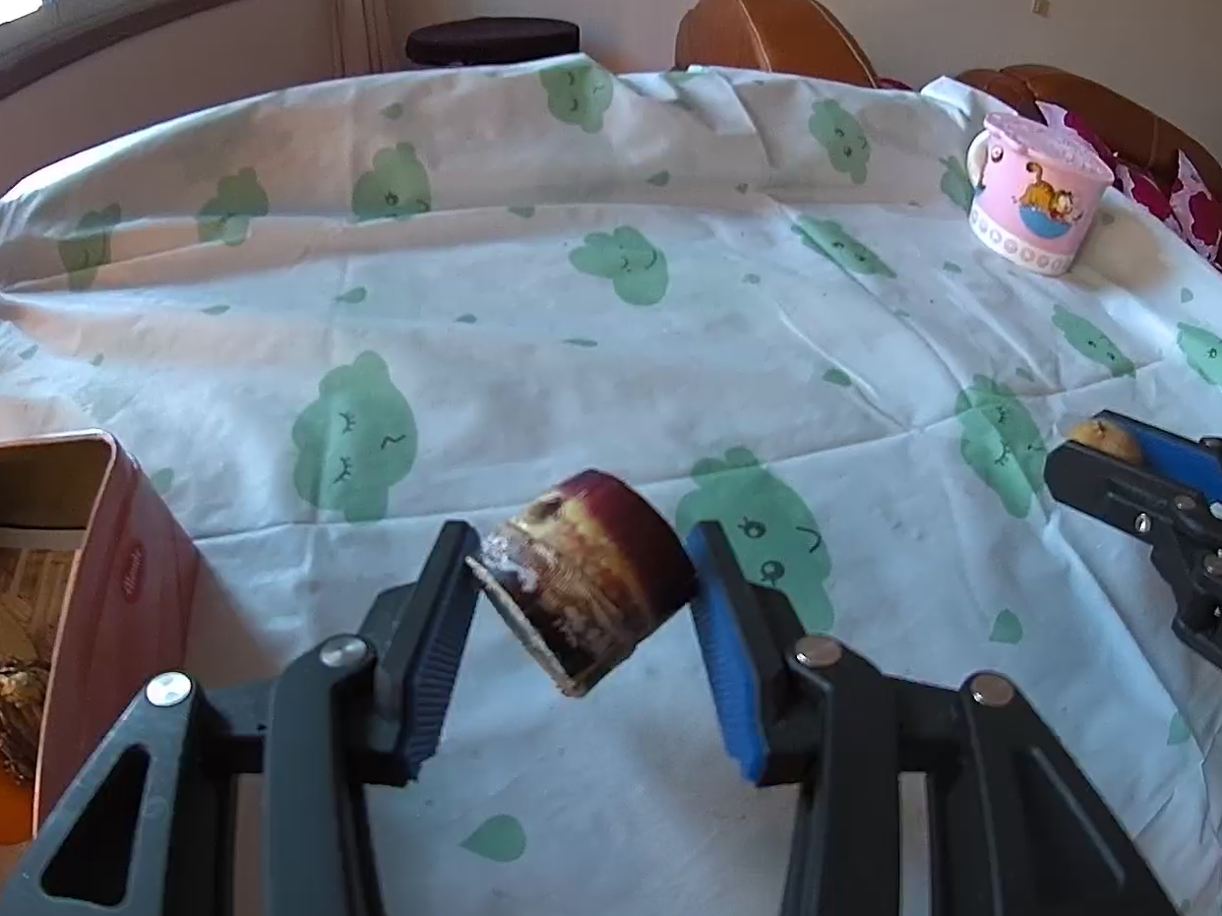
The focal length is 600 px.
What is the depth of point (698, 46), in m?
1.538
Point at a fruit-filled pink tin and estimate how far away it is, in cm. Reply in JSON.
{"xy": [104, 588], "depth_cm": 9.9}
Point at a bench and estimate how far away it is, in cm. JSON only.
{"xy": [499, 322], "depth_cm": 23.7}
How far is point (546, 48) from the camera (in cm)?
171.2
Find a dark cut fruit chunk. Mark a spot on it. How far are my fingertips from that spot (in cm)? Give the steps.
Where the fingertips would meet: at (579, 543), depth: about 13.1 cm
Dark cut fruit chunk: at (588, 580), depth: about 9.2 cm
Forward = object depth - fingertip depth = 9.2 - 13.1 = -3.9 cm
Right of the fingertips: about 0.1 cm
Down from the fingertips: about -0.4 cm
Total distance = sqrt(forward^2 + right^2 + down^2) = sqrt((-3.9)^2 + 0.1^2 + (-0.4)^2) = 3.9 cm
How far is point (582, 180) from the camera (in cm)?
31.6
